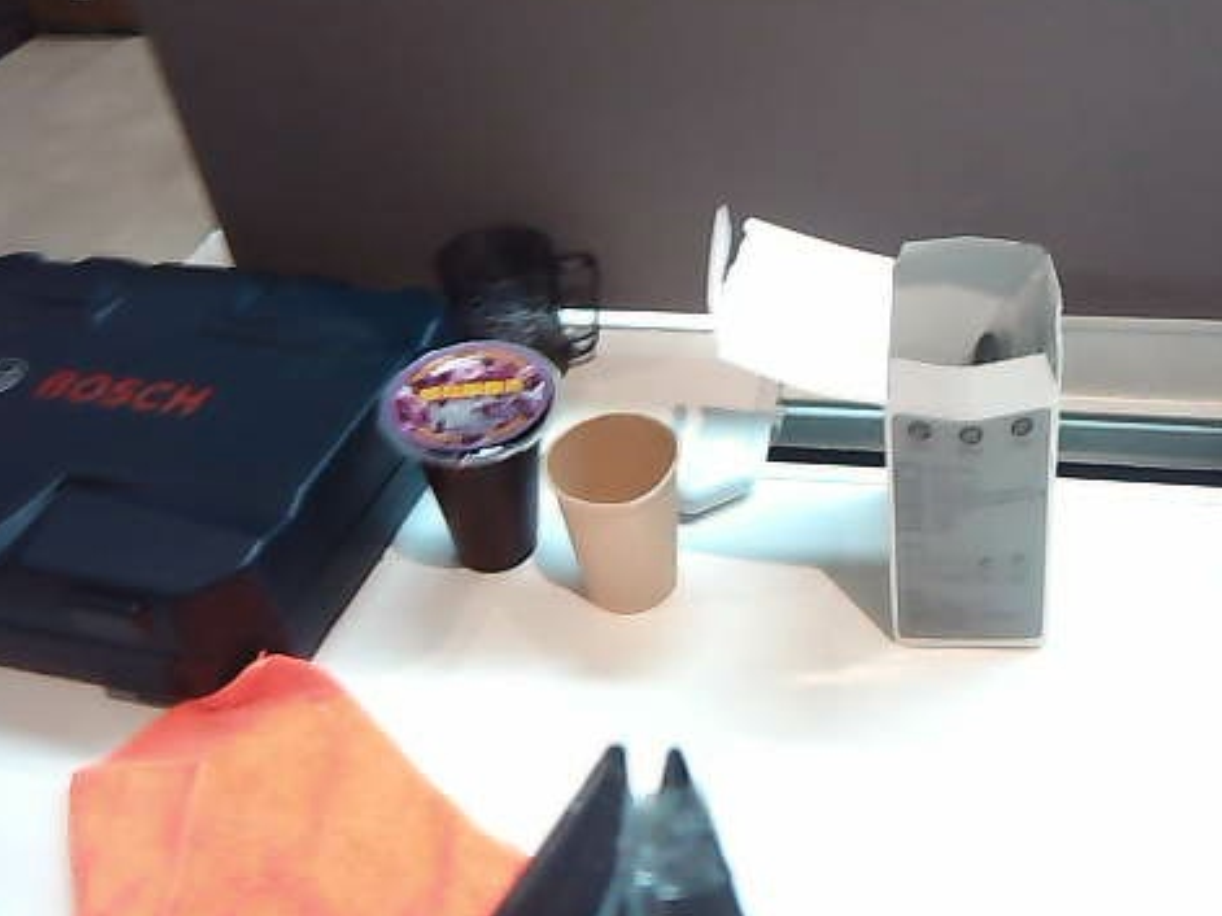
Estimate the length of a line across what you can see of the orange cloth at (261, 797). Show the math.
True size ≈ 19.0 cm
Edges: (68, 797), (450, 797)
Apparent size = 450 - 68 = 382 px
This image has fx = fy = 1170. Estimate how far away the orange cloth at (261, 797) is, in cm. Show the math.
Distance = focal length × true size / apparent size = 1170 × 19.0 / 382 = 58.2 cm
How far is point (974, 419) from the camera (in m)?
0.53
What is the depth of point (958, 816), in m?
0.55
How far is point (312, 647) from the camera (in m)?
0.65
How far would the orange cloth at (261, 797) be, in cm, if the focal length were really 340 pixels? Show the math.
Distance = focal length × true size / apparent size = 340 × 19.0 / 382 = 16.9 cm
